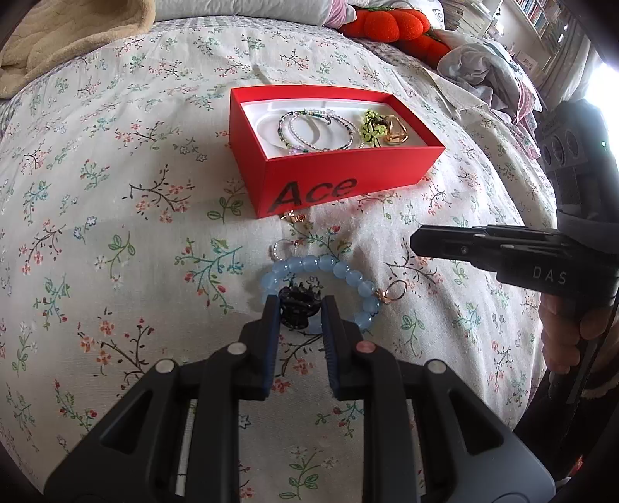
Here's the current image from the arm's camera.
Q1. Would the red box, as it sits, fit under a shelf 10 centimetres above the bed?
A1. yes

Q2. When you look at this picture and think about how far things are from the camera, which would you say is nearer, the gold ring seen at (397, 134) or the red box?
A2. In this photo, of the gold ring seen at (397, 134) and the red box, the one closer to the camera is the red box.

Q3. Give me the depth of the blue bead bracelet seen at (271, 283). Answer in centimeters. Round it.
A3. Looking through the camera, the blue bead bracelet seen at (271, 283) is about 15 centimetres away.

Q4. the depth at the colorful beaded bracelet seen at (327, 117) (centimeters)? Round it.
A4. The photo places the colorful beaded bracelet seen at (327, 117) at a depth of 19 centimetres.

